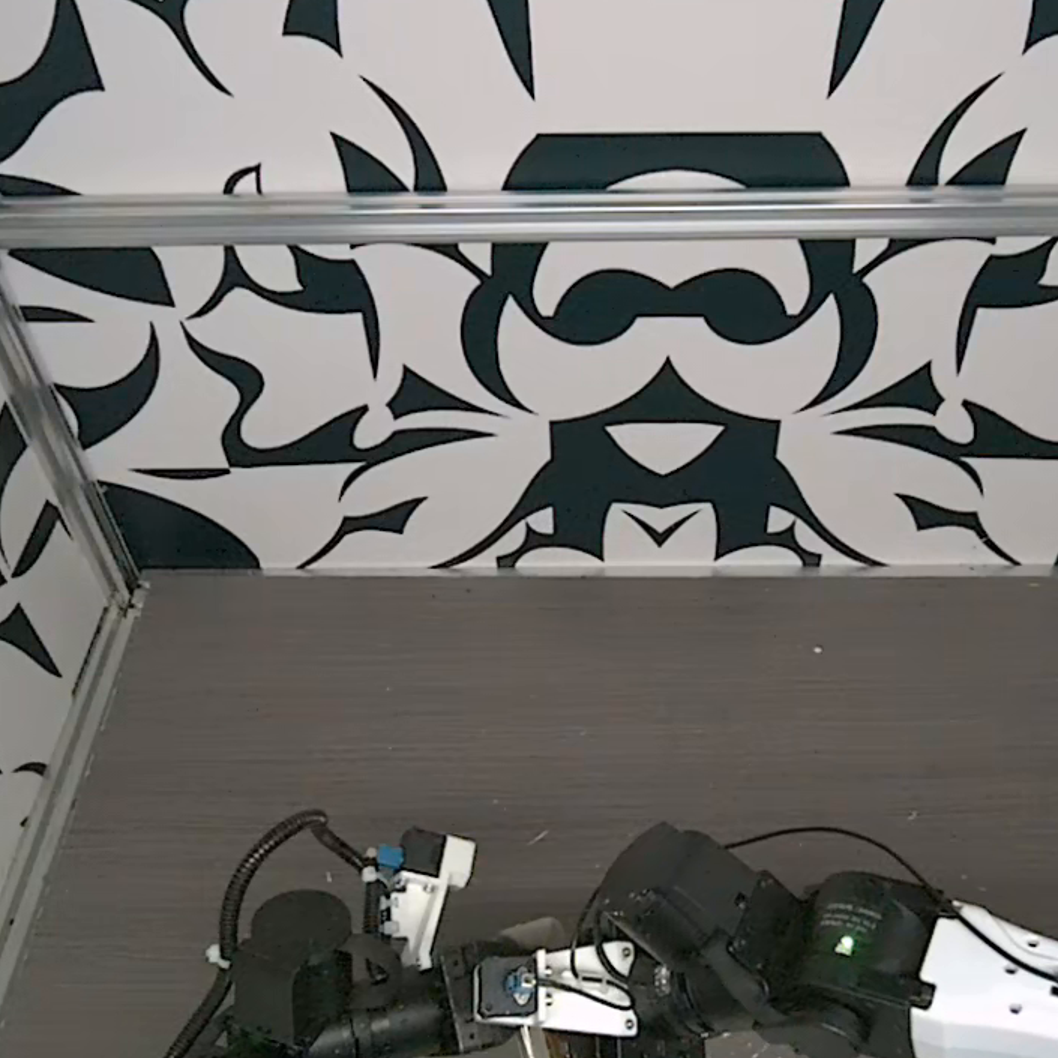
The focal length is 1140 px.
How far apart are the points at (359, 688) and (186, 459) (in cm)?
29.1
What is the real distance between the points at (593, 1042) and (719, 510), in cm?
70.5
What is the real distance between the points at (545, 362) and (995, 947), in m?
0.749
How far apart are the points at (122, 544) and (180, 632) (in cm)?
11.5
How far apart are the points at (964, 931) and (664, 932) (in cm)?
14.3
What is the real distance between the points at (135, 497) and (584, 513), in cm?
46.9
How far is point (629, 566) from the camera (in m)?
1.271
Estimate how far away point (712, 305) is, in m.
1.034
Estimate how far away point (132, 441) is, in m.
1.132
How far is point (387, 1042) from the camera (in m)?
0.694
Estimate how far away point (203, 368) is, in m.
1.072
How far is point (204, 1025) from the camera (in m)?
0.656
